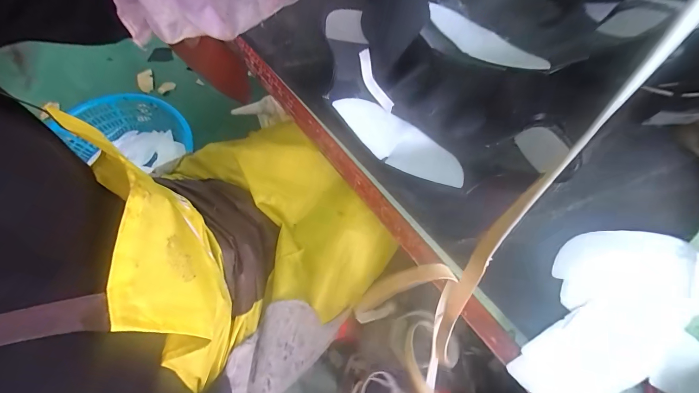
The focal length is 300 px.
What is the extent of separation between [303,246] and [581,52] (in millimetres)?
379

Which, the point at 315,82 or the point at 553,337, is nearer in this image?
the point at 553,337

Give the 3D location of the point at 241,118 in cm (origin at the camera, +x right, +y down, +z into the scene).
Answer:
(-49.2, -35.3, 137.6)

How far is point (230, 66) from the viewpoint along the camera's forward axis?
553mm

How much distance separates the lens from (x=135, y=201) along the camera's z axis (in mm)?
209

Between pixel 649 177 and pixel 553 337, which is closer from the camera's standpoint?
pixel 553 337

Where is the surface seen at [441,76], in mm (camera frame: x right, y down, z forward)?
(114, -148, 374)

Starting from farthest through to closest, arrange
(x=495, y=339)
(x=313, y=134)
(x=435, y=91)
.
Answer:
1. (x=313, y=134)
2. (x=435, y=91)
3. (x=495, y=339)

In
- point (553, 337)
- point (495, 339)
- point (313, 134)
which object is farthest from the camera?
point (313, 134)

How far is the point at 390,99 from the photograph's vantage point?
0.36 metres

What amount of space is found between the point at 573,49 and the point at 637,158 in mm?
156

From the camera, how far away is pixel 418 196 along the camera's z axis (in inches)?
13.07

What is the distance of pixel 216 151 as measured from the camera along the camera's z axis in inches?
17.51

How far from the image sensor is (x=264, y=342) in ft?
1.18

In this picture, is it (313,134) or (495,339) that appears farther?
(313,134)

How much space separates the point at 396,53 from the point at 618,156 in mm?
289

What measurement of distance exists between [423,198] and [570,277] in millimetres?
162

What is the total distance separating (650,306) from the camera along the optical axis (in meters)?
0.29

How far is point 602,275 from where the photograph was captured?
0.984 ft

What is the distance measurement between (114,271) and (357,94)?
28.5cm

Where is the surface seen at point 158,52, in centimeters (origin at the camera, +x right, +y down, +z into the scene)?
(-80.8, -60.8, 127.9)

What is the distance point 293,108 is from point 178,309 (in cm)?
29.4

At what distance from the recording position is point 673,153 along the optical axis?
36.1 centimetres
